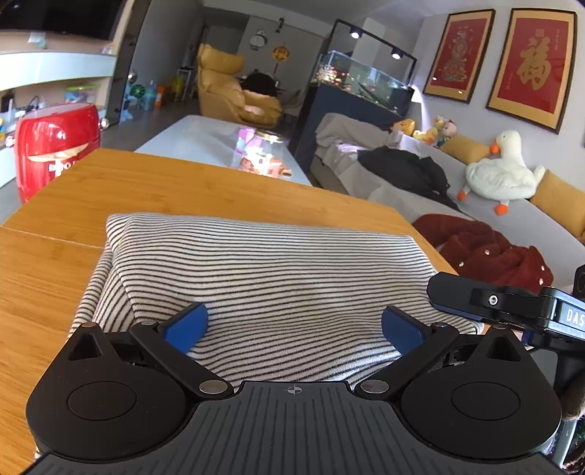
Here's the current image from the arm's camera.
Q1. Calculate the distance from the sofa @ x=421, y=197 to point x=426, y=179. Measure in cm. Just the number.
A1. 15.6

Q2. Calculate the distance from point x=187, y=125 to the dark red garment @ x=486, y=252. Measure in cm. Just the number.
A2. 132.3

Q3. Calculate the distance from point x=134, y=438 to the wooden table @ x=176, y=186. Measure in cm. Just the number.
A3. 32.4

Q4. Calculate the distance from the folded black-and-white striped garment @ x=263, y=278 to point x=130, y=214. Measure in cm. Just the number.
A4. 11.2

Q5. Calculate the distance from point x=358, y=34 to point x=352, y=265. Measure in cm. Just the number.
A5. 285.0

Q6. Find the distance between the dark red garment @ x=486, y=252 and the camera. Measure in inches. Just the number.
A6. 26.6

